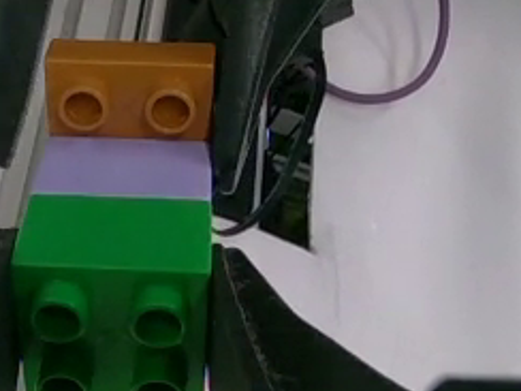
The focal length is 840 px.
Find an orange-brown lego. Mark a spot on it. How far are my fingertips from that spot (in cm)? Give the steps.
Where the fingertips would meet: at (113, 260), depth ~ 14.9 cm
Orange-brown lego: at (112, 88), depth ~ 15.9 cm
Ahead = object depth - fingertip depth = 15.9 - 14.9 = 1.0 cm
Right of the fingertips ~ -0.1 cm
Down from the fingertips ~ -3.1 cm
Total distance = sqrt(ahead**2 + right**2 + down**2) = sqrt(1.0**2 + (-0.1)**2 + (-3.1)**2) = 3.3 cm
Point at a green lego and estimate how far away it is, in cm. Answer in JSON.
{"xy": [112, 270], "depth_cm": 13.2}
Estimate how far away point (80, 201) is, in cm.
14.5
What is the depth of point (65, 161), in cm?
15.5
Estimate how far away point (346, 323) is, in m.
0.51
